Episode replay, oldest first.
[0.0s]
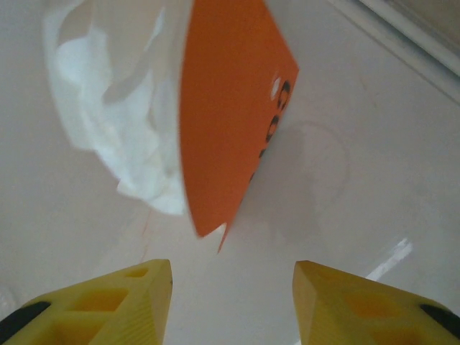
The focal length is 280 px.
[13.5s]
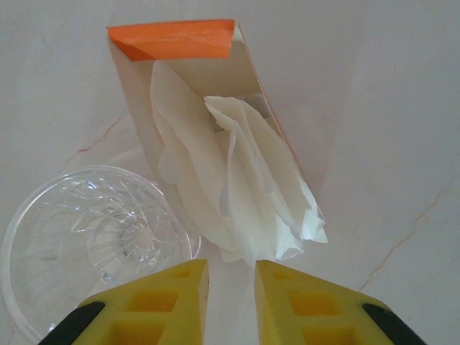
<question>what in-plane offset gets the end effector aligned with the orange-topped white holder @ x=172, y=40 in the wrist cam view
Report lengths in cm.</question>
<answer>2 to the left and 7 up</answer>
